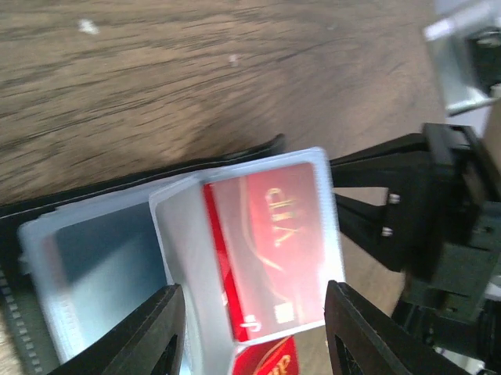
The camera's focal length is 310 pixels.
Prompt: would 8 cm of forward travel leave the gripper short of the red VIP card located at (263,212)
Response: no

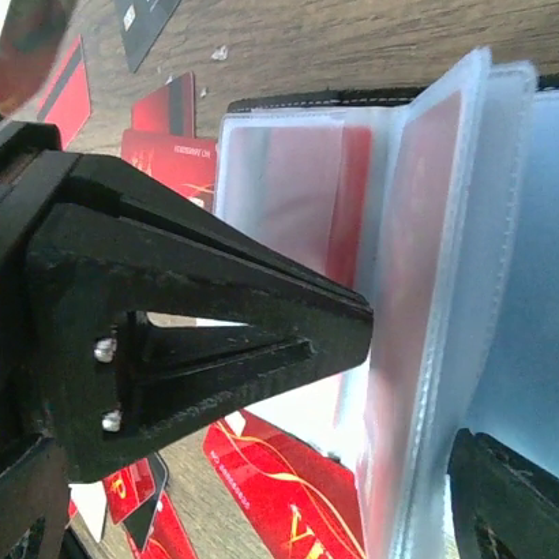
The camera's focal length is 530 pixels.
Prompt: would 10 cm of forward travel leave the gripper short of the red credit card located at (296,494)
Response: no

